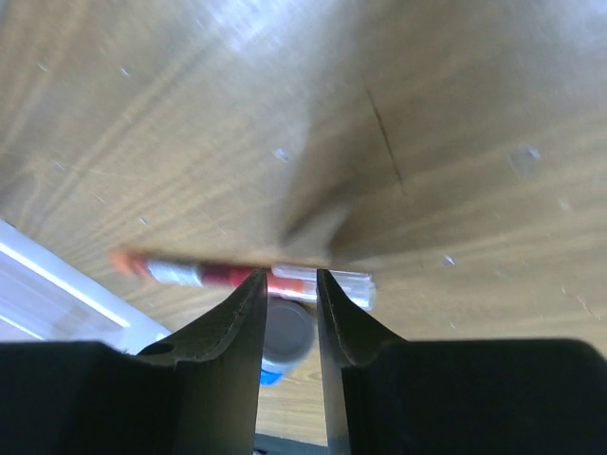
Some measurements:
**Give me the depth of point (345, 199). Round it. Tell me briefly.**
12cm or so.

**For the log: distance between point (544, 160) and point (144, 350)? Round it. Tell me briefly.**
Roughly 10cm.

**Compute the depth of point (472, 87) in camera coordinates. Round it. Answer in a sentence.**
It's roughly 8cm from the lens.

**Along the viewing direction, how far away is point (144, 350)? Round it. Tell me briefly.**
Looks like 7cm.

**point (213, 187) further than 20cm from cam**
No

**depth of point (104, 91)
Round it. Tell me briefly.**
Looks like 12cm.

